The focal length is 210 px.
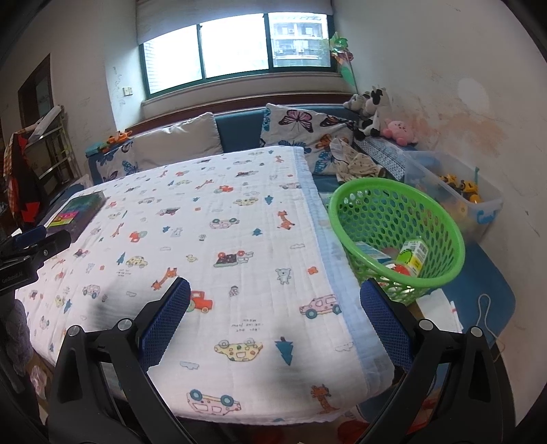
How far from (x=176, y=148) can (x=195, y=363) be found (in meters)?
1.26

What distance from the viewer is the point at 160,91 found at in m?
1.68

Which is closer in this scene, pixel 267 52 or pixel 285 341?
pixel 285 341

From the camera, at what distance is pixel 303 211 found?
368mm

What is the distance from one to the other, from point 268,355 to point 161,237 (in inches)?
11.06

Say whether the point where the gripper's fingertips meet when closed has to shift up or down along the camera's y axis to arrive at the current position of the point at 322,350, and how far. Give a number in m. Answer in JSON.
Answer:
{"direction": "down", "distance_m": 0.095}

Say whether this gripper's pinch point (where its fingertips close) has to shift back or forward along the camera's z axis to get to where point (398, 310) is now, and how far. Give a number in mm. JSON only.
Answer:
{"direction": "back", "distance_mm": 56}

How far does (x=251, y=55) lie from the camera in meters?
1.62

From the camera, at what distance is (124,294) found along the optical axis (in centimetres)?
24.3

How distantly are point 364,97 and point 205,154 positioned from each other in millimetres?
1131

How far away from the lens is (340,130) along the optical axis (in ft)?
3.93

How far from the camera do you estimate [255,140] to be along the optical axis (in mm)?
1297

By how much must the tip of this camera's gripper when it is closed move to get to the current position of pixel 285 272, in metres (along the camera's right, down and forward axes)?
(0.013, 0.030, 0.138)

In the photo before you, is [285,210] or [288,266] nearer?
[288,266]

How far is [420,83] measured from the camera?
75.5 centimetres

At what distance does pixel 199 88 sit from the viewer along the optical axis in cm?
164.2

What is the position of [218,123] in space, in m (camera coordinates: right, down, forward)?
(-0.369, -0.639, 1.246)

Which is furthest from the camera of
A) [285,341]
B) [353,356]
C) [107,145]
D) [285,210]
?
[107,145]

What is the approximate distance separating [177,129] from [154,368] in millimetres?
1321

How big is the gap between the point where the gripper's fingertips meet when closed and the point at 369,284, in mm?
57

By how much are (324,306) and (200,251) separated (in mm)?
200

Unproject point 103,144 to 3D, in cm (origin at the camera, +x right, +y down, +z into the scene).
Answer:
(-141.9, -62.8, 121.7)

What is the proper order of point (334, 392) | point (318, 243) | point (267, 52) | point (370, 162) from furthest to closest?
1. point (267, 52)
2. point (370, 162)
3. point (318, 243)
4. point (334, 392)

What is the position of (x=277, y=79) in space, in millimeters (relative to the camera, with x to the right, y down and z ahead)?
(24, -1336, 1669)

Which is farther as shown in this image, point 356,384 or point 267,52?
point 267,52

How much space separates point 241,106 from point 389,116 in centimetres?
108.0

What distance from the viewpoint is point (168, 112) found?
1.67 m
